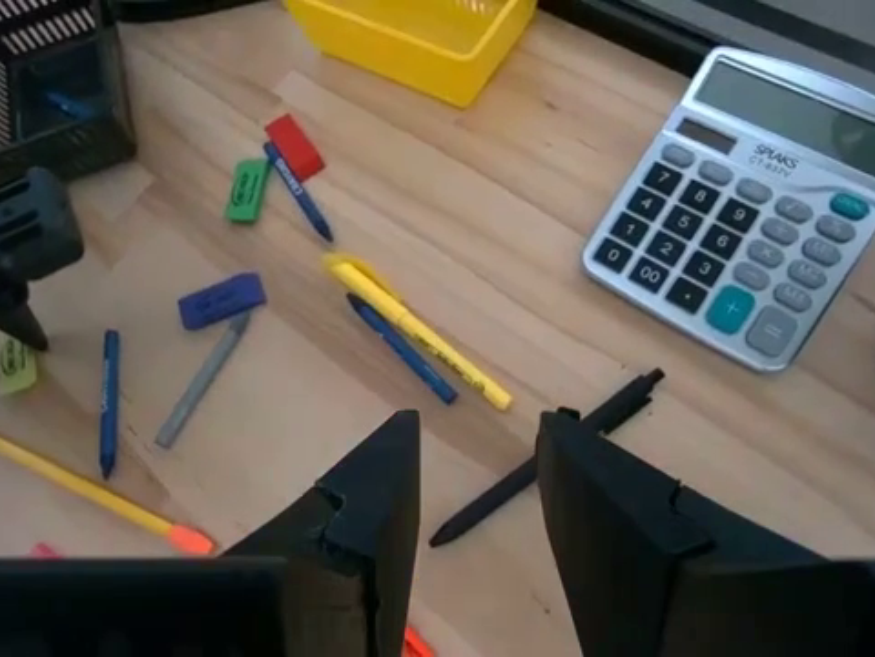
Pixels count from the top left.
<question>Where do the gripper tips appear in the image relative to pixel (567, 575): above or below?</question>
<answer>Above</answer>
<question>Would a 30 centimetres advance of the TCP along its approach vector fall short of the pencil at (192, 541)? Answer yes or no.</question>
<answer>No</answer>
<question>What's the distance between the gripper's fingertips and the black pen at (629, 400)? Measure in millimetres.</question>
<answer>212 millimetres</answer>
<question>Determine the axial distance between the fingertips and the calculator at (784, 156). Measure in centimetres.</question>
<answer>23.0 centimetres</answer>
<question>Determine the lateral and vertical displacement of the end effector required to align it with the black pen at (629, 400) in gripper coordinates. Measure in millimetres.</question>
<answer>Right by 91 millimetres, then down by 81 millimetres</answer>
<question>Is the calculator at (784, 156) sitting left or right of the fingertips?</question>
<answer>Right</answer>
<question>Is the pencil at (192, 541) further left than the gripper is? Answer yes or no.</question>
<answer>Yes</answer>
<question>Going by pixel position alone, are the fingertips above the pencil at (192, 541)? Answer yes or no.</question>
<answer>Yes</answer>
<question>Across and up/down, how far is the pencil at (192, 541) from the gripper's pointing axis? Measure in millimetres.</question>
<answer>Left by 133 millimetres, then down by 151 millimetres</answer>
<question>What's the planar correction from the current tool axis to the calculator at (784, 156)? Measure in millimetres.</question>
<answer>Right by 178 millimetres, then up by 34 millimetres</answer>
